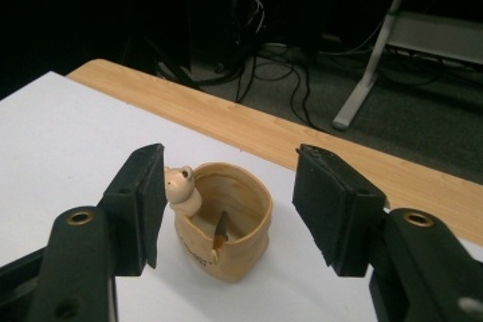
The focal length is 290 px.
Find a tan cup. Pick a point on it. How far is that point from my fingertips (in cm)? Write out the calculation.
Where the fingertips would meet: pixel (230, 177), depth ≈ 11.2 cm
Tan cup: pixel (234, 193), depth ≈ 26.6 cm
Ahead = object depth - fingertip depth = 26.6 - 11.2 = 15.4 cm
Right of the fingertips ≈ 1.5 cm
Down from the fingertips ≈ 2.4 cm
Total distance = √(ahead² + right² + down²) = √(15.4² + 1.5² + 2.4²) = 15.7 cm
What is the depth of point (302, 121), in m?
1.40
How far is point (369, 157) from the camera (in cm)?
36.4
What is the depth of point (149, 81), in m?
0.52
